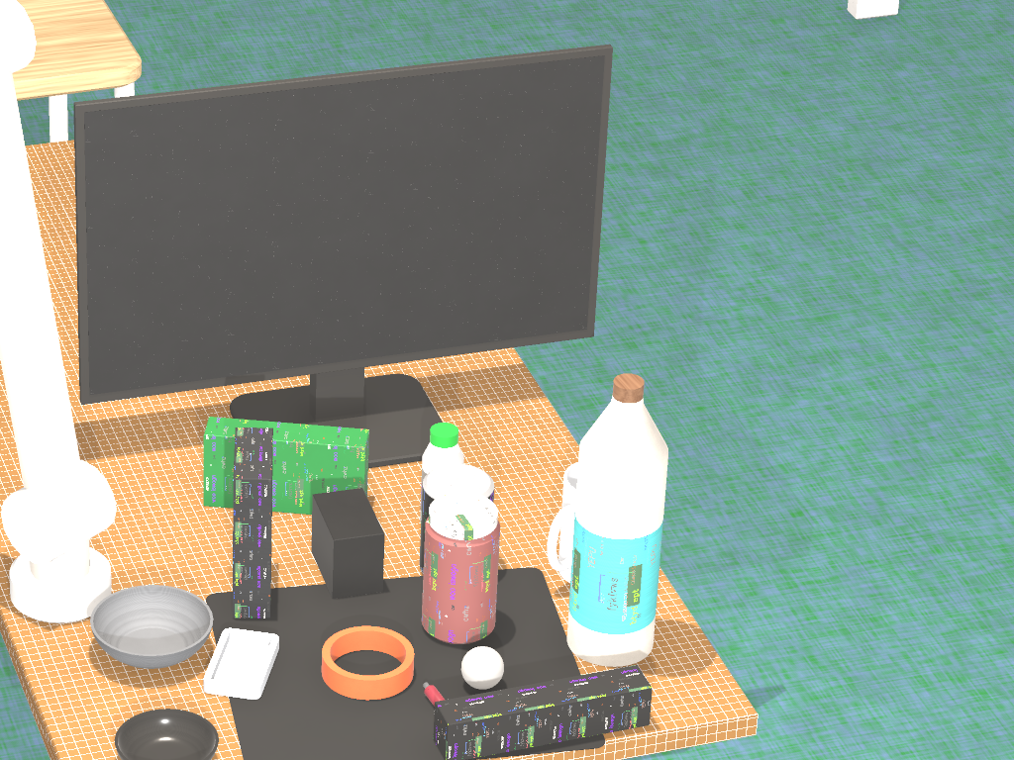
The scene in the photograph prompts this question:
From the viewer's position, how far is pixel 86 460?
3.933 m

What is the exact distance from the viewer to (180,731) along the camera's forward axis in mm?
3513

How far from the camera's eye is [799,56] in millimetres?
6236

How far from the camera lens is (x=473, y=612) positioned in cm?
364.8

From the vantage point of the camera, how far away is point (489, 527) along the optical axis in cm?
360.9

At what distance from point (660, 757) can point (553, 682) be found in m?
1.020

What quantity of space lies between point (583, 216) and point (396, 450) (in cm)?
32.8

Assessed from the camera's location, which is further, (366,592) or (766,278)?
(766,278)

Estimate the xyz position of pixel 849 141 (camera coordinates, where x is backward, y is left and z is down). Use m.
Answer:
(-5.978, -0.564, -0.394)

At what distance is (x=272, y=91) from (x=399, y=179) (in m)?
0.186

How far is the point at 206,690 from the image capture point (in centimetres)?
358.3

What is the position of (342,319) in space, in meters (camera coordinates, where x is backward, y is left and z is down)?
(-3.928, 0.179, -0.066)

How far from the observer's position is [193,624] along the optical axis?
3657mm

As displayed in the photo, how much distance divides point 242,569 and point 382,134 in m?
0.498

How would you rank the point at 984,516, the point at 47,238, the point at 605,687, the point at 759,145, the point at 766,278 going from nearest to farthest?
the point at 605,687, the point at 47,238, the point at 984,516, the point at 766,278, the point at 759,145

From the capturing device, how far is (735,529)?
4982 mm

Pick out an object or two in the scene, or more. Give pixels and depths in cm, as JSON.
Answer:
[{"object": "jar", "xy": [460, 568], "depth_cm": 361.7}]

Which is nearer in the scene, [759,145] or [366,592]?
[366,592]
